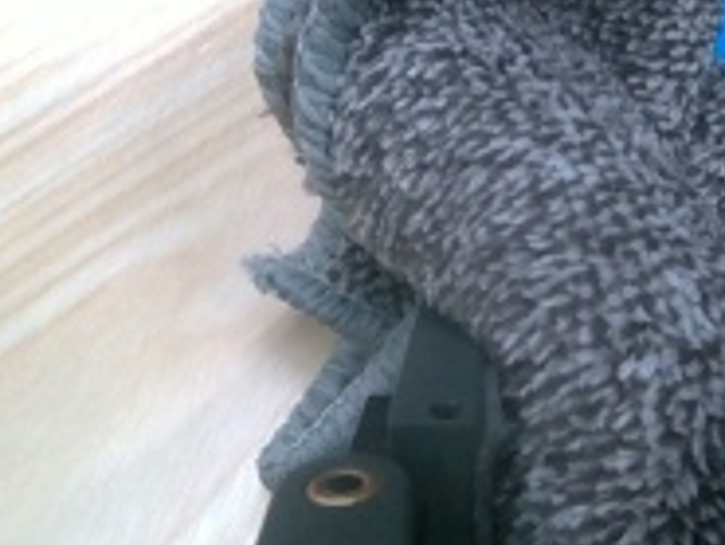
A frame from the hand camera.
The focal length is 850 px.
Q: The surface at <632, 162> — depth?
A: 8.2 centimetres from the camera.
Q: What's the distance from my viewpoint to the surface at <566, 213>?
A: I'd say 7.8 centimetres.
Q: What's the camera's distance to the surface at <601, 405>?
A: It's about 7.0 centimetres away.
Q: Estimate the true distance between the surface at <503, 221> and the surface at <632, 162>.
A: 1.5 centimetres or so.
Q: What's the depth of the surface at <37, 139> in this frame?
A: 14.3 centimetres, roughly.
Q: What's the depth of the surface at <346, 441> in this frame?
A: Approximately 9.6 centimetres.
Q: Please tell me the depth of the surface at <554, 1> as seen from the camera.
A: It's roughly 9.4 centimetres from the lens.
